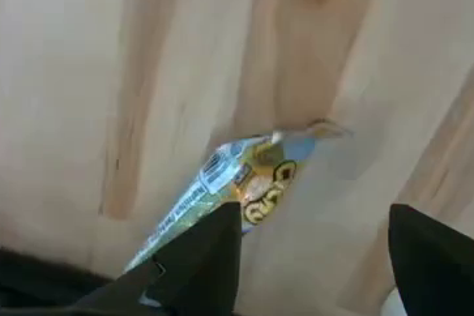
Compared with the fingertips, the tan bar sits off to the side by 3 cm left.
